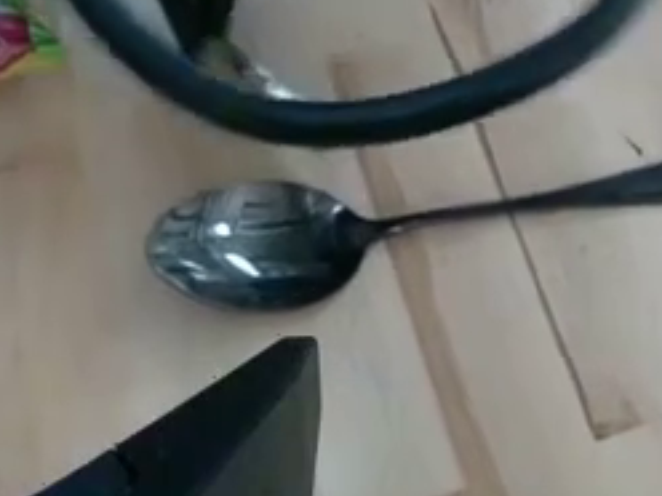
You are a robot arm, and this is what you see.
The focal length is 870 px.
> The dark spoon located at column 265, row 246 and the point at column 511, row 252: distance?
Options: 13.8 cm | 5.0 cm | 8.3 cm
8.3 cm
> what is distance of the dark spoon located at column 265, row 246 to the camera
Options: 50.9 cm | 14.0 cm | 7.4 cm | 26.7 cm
26.7 cm
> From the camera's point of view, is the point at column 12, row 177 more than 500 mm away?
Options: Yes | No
No
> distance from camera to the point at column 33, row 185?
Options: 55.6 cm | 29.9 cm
29.9 cm
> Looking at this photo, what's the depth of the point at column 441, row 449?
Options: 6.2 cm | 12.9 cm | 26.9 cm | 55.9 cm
26.9 cm
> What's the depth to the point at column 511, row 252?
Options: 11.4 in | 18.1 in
11.4 in
